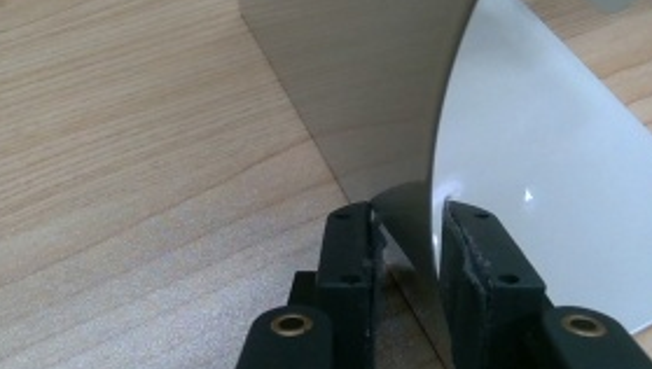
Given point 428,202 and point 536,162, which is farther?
point 536,162

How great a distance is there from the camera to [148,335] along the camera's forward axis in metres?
0.11

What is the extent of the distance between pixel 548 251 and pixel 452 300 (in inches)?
1.84

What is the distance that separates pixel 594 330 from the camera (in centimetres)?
6.2

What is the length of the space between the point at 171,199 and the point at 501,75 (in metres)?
0.10

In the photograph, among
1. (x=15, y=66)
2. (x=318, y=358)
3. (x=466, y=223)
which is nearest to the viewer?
(x=318, y=358)

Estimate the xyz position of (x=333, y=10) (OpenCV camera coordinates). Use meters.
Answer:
(0.001, -0.029, 0.087)

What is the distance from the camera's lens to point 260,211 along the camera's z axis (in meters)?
0.12

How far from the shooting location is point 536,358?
63 millimetres

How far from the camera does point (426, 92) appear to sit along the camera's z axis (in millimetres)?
67

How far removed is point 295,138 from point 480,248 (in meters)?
0.07

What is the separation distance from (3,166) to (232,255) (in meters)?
0.07

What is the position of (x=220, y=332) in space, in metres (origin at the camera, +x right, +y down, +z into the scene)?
(-0.022, 0.031, 0.107)

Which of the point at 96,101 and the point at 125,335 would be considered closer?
the point at 125,335

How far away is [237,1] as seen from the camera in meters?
0.17

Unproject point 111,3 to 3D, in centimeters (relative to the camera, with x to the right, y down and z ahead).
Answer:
(-6.8, -5.7, 16.9)

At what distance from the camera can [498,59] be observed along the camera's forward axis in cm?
15.5

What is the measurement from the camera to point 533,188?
0.13m

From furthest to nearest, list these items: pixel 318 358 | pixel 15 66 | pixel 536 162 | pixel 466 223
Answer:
1. pixel 15 66
2. pixel 536 162
3. pixel 466 223
4. pixel 318 358

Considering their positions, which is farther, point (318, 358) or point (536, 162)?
point (536, 162)

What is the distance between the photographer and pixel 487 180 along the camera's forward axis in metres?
0.12

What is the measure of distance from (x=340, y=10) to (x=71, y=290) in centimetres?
8.2

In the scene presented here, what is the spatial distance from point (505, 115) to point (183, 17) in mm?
103
